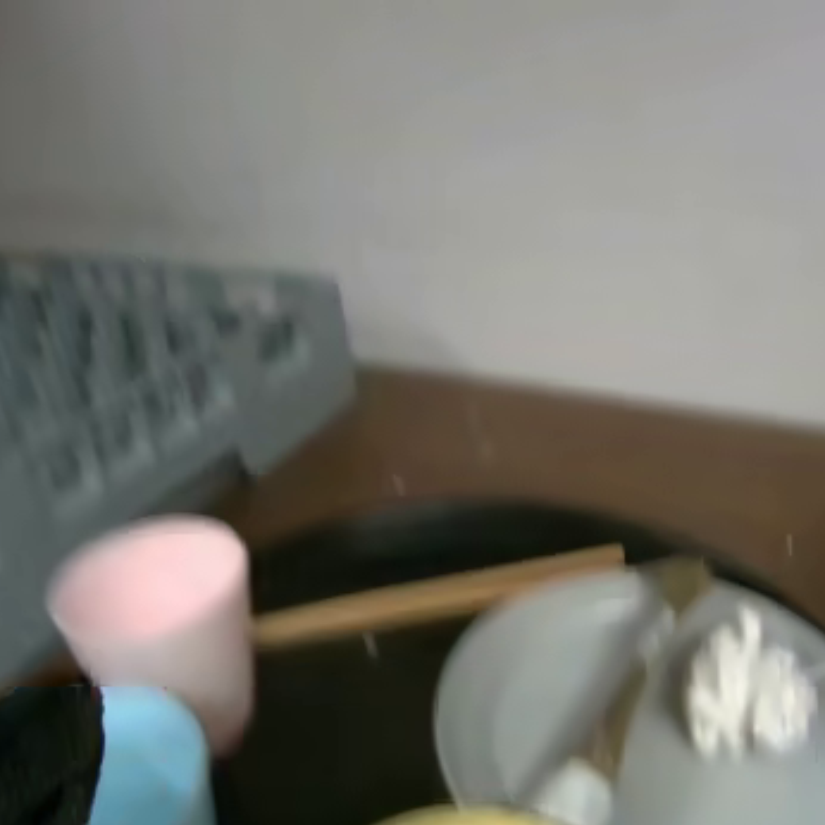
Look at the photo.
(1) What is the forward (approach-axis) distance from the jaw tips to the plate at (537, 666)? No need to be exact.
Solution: 22 centimeters.
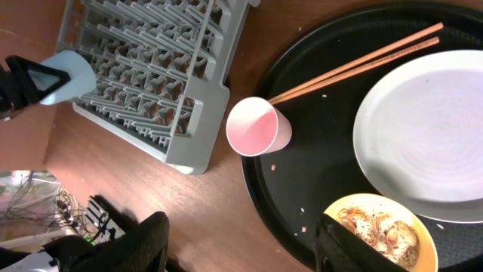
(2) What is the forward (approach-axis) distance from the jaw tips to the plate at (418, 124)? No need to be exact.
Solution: 20 centimeters.
